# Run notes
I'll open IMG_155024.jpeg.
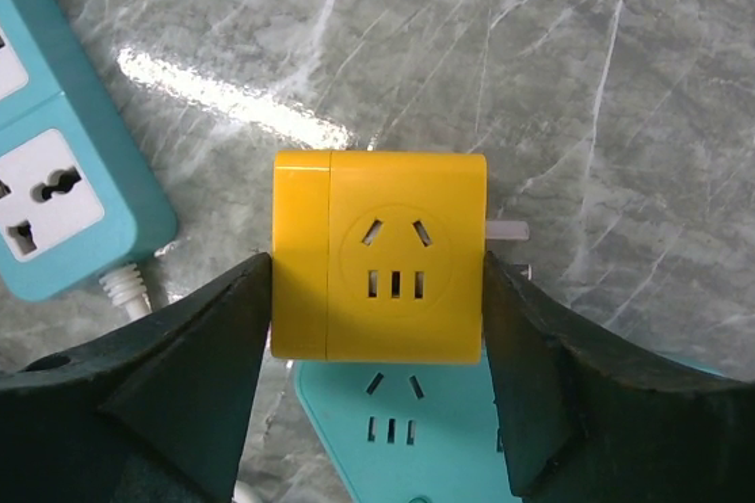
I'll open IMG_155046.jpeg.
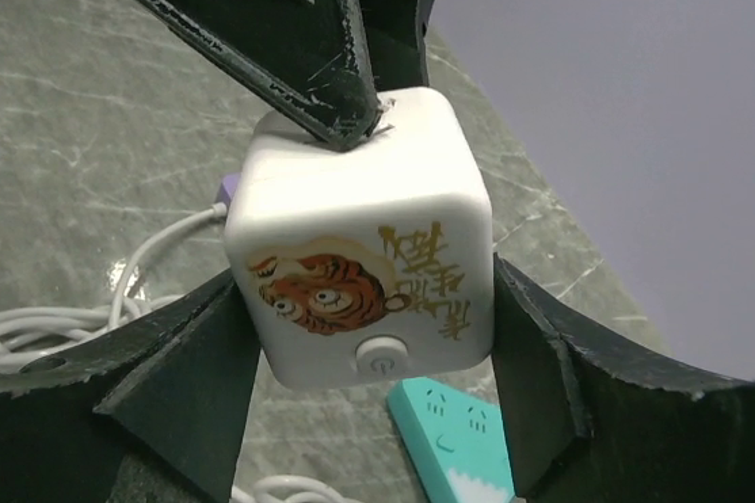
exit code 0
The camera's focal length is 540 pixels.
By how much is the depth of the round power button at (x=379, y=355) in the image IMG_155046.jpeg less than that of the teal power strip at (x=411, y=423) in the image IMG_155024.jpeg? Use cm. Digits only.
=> 5.3
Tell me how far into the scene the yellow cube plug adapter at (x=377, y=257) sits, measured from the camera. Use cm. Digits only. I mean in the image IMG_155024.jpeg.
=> 14.5
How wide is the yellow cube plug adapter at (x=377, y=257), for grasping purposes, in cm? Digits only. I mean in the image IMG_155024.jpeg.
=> 5.7
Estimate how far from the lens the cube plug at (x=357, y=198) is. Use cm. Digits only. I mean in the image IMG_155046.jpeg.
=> 10.7
